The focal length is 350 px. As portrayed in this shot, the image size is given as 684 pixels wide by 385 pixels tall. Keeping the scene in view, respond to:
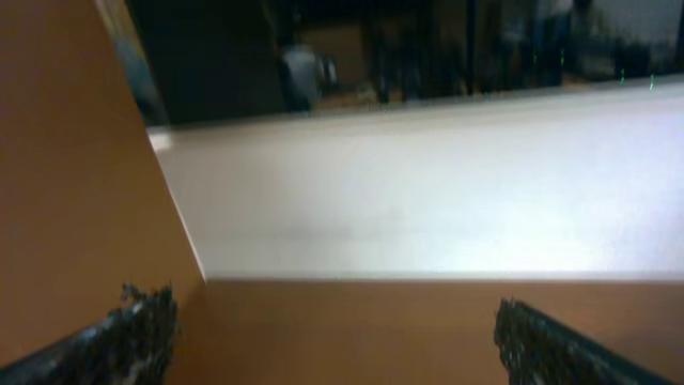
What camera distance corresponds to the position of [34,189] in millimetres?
538

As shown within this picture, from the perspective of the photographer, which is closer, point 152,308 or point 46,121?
point 152,308

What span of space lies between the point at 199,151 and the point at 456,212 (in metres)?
0.582

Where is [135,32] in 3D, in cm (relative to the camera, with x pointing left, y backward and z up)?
(51.8, -85.6, 40.1)

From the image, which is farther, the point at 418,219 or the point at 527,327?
the point at 418,219

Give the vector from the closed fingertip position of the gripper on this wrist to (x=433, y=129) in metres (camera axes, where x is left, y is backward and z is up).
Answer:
(-0.176, -0.576, 0.156)

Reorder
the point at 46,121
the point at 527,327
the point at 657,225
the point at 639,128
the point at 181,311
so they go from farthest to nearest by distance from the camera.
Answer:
the point at 181,311, the point at 657,225, the point at 639,128, the point at 46,121, the point at 527,327

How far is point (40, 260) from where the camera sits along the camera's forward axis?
53.7 centimetres

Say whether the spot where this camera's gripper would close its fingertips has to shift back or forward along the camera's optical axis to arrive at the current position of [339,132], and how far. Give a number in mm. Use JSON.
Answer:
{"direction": "forward", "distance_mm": 611}

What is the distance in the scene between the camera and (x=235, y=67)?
0.875 meters

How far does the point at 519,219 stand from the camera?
0.719 meters

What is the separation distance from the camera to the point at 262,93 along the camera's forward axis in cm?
88.9

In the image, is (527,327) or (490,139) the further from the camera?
(490,139)

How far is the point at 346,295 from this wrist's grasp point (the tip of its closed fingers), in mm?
728

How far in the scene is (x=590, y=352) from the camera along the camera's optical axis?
2.62 inches

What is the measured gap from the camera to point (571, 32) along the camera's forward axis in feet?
2.448

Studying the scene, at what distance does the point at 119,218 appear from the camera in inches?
26.90

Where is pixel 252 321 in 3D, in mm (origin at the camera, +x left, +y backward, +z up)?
(197, -755, -279)

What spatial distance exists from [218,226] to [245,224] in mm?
73

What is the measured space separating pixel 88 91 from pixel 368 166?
0.551m

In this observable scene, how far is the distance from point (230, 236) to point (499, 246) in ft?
2.072

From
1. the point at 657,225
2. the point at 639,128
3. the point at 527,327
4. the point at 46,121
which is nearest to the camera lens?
the point at 527,327

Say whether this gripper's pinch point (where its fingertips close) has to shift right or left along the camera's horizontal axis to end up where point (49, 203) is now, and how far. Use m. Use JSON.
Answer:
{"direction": "left", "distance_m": 0.475}

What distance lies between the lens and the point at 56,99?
0.580 meters

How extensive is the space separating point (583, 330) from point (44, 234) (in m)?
0.937

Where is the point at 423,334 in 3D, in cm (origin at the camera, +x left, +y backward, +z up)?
(-15.6, -66.6, -27.1)

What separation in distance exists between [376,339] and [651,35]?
84.1 centimetres
